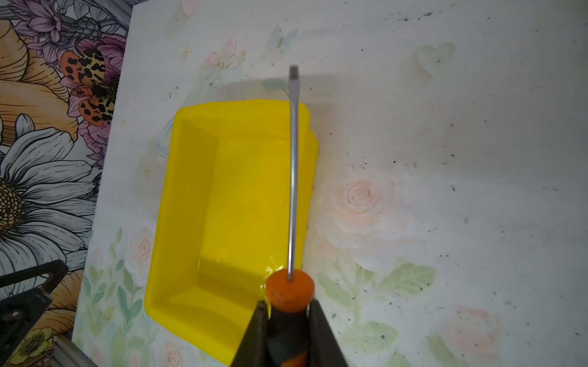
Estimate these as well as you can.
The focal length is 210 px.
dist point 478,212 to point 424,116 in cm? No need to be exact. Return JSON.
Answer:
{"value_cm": 10}
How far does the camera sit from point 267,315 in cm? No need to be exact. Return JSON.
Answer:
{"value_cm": 8}
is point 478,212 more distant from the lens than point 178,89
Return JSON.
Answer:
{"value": false}
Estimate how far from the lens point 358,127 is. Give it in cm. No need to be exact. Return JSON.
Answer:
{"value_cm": 24}
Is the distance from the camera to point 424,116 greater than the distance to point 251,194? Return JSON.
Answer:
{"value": false}
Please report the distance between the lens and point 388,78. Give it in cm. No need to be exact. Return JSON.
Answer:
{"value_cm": 24}
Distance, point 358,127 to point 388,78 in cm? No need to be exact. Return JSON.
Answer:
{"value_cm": 6}
